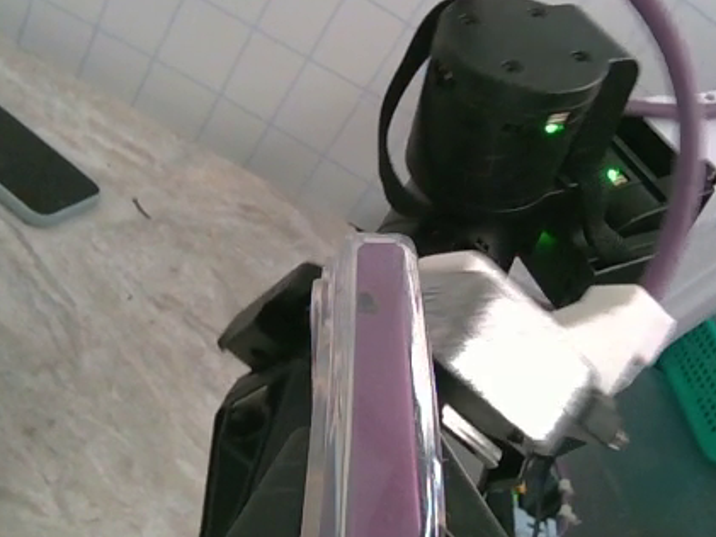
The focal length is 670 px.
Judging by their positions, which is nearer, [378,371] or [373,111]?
[378,371]

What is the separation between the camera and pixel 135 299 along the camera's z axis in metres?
0.50

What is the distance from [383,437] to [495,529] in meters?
0.02

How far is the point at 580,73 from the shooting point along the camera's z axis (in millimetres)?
207

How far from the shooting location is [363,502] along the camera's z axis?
7.2 cm

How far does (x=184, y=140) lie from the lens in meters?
0.68

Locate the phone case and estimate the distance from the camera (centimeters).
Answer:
(366,408), 7.9 centimeters

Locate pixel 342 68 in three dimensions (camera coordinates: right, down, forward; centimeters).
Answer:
(-1.6, -21.4, 70.2)

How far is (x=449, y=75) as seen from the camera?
0.679 ft

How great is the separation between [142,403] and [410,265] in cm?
39.1

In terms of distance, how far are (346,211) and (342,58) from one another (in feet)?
0.62

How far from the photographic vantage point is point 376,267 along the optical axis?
94 mm

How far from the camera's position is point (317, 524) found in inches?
2.74

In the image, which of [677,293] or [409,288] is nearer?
[409,288]

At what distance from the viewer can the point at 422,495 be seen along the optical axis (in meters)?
0.07

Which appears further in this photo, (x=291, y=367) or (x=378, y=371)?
(x=291, y=367)

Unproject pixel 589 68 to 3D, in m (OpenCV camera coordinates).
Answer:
(0.074, -0.064, 0.210)

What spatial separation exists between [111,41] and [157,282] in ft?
1.08
